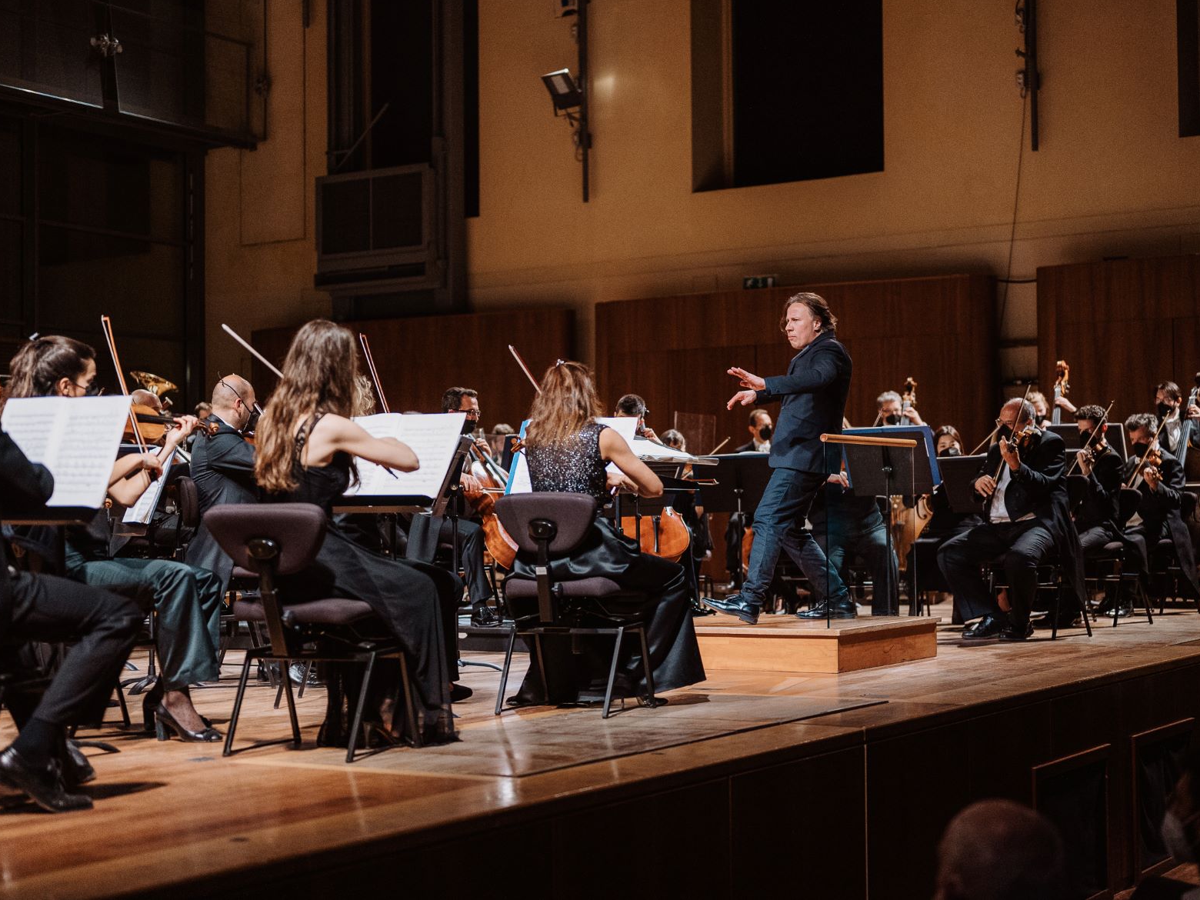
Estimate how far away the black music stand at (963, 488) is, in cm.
691.4
